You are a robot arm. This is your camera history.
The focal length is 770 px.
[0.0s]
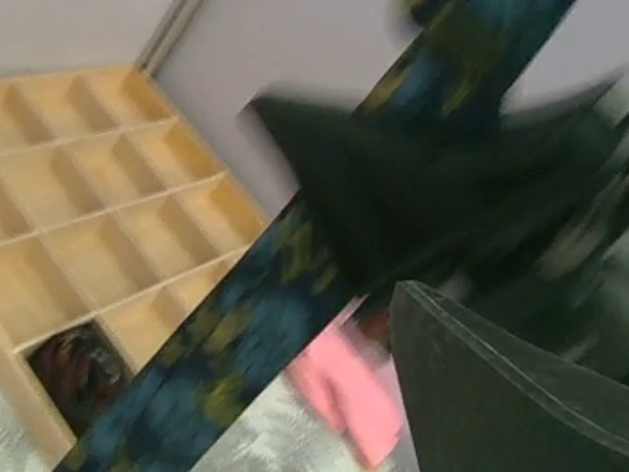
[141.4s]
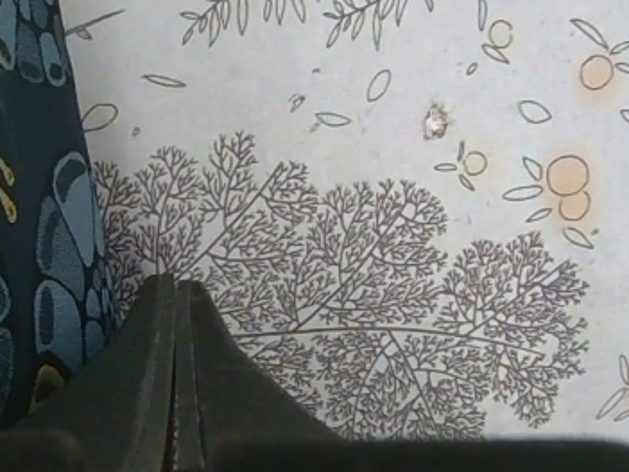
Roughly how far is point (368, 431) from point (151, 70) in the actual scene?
I'd say 4 in.
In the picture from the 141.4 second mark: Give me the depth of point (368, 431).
The depth is 7 in.
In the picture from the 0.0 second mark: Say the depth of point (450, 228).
Approximately 10 in.
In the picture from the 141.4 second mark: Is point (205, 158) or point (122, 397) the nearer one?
Point (122, 397) is nearer the lens.
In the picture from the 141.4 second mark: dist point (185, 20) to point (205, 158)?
I get 1 in.
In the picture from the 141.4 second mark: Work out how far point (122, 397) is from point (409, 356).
My estimate is 4 in.
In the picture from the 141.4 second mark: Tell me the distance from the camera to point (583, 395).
Roughly 8 in.
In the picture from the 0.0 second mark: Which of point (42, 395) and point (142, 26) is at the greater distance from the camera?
I think point (142, 26).
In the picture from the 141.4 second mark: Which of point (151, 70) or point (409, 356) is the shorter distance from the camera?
Should be point (151, 70).
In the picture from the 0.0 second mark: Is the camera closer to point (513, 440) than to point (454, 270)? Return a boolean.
True
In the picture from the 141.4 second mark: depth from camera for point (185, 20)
Approximately 6 in.
